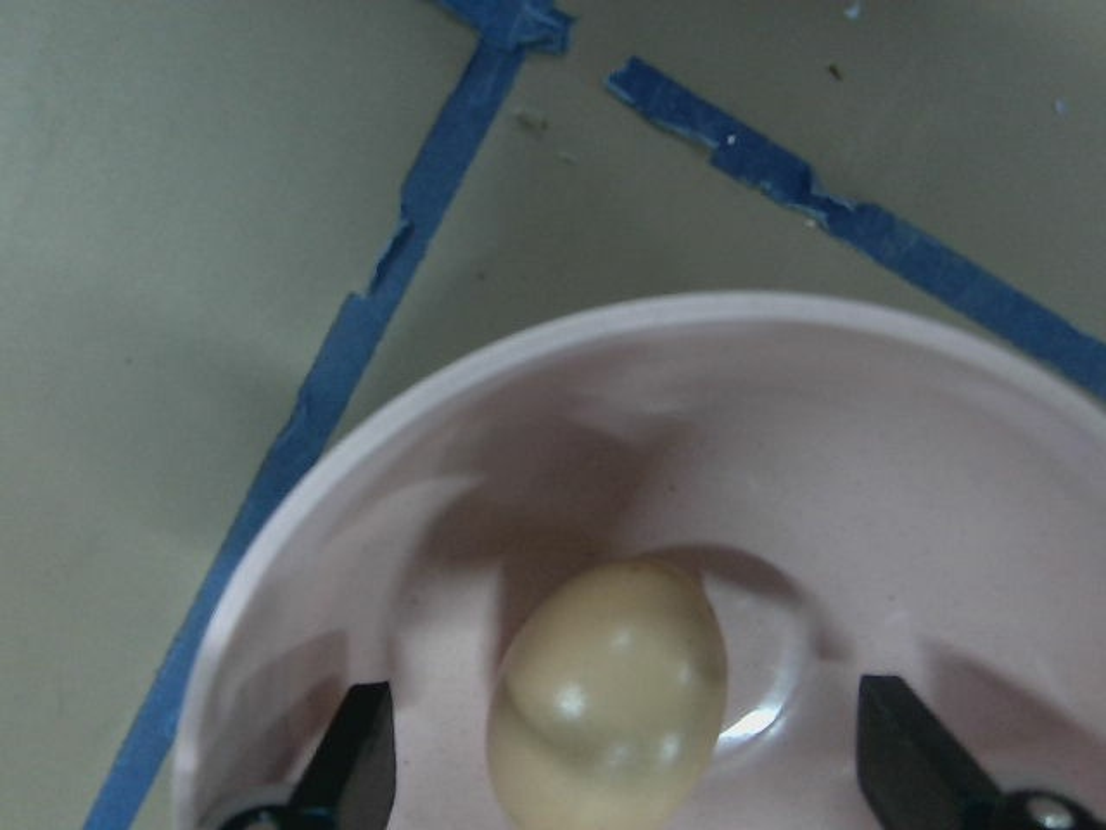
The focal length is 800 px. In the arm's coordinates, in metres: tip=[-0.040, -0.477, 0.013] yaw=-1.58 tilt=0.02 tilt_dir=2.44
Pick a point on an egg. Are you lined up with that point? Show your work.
Egg: at (609, 701)
Where the gripper would land: (619, 705)
Error right in the image: about -0.003 m
Error up in the image: about 0.010 m
Image right, in the arm's axes = (cos(yaw), sin(yaw)) = (cos(-1.58), sin(-1.58)) = (-0.009, -1.000)
Image up, in the arm's axes = (-sin(yaw), cos(yaw)) = (1.000, -0.009)
Move = error right * image right + error up * image up = -0.003 * (-0.009, -1.000) + 0.010 * (1.000, -0.009) = (0.010, 0.003) m
Goal = tip + move = (-0.040, -0.477) + (0.010, 0.003) = (-0.030, -0.474) m
Distance to move = sqrt(0.010^2 + 0.003^2) = 0.010 m
Lined up (within 0.02 m)? 0.010 < 0.02, so yes
